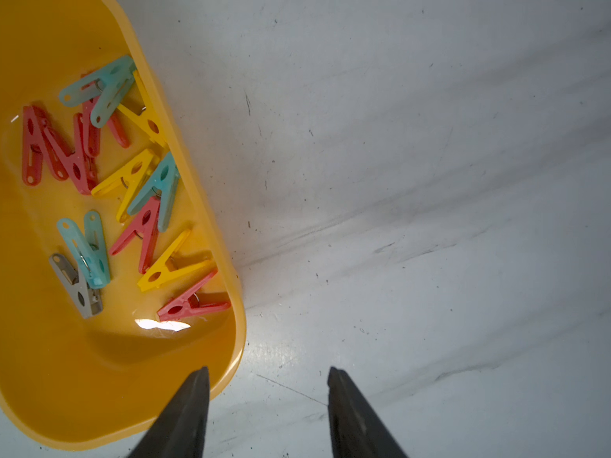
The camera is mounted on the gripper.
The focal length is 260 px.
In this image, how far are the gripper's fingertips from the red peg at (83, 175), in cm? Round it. 20 cm
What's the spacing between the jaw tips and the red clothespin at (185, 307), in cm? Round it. 13 cm
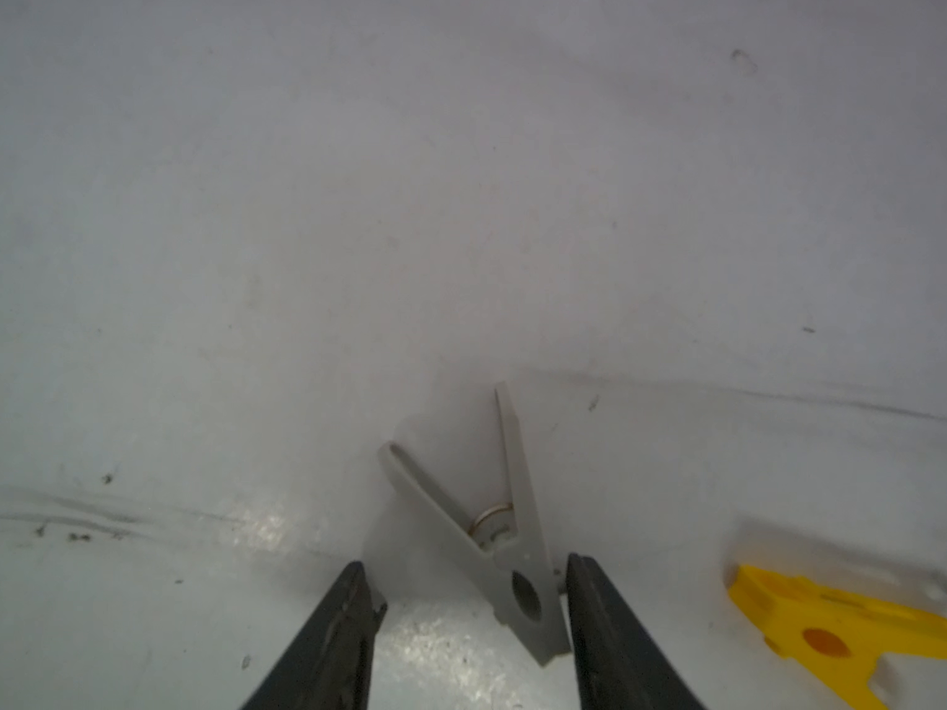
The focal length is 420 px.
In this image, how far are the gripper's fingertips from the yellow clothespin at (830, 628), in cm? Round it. 8 cm
